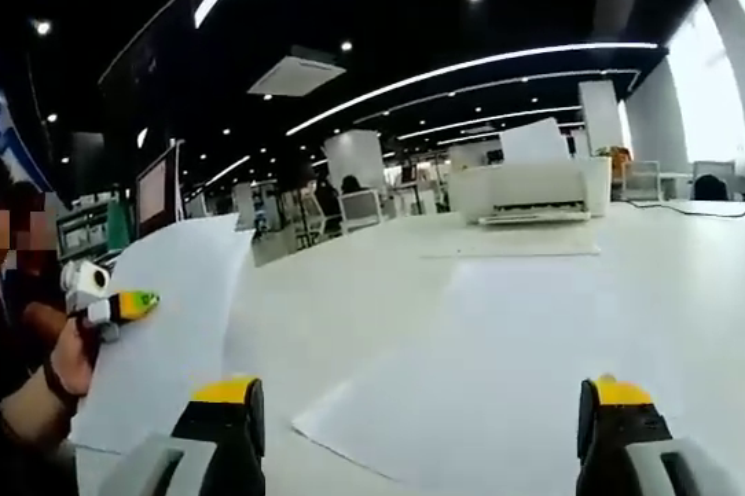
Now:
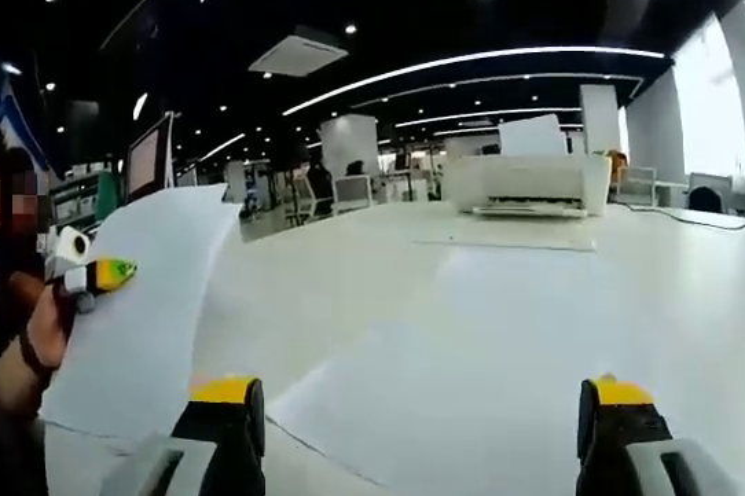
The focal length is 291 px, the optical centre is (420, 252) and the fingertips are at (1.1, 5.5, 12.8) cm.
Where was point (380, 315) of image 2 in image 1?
[392, 331]
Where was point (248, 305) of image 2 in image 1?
[265, 329]
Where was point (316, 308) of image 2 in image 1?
[332, 328]
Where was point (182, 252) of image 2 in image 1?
[201, 281]
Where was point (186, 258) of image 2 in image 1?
[206, 287]
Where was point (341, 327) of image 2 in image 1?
[357, 345]
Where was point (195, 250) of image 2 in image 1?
[214, 279]
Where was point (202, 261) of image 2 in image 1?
[222, 289]
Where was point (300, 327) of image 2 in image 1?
[318, 347]
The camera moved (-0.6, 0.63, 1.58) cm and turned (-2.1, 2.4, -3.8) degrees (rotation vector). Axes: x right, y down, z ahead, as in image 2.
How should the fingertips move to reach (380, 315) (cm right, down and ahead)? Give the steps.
In image 1: (392, 331)
Lens distortion: small
With the camera's turn undone = (392, 331) rotated by (2.1, -2.4, 3.8) degrees = (375, 318)
Parallax in x = 375 - 380 = -5 px, too small to triangulate
Depth ≈ 24.8 cm
Right of the camera ≈ -3.5 cm
Down from the camera ≈ 5.5 cm
Offset = (right, down, depth) - fingertips = (-3.5, 5.5, 24.8) - (1.1, 5.5, 12.8) = (-4.6, 0.0, 12.0) cm
Is that point where the fingertips would close? no
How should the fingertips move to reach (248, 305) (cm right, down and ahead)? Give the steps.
In image 1: (265, 329)
Lens distortion: too large to triangulate
Depth ≈ 28.0 cm
Right of the camera ≈ -19.2 cm
Down from the camera ≈ 5.9 cm
Offset = (right, down, depth) - fingertips = (-19.2, 5.9, 28.0) - (1.1, 5.5, 12.8) = (-20.3, 0.4, 15.2) cm
Is that point where the fingertips would close? no
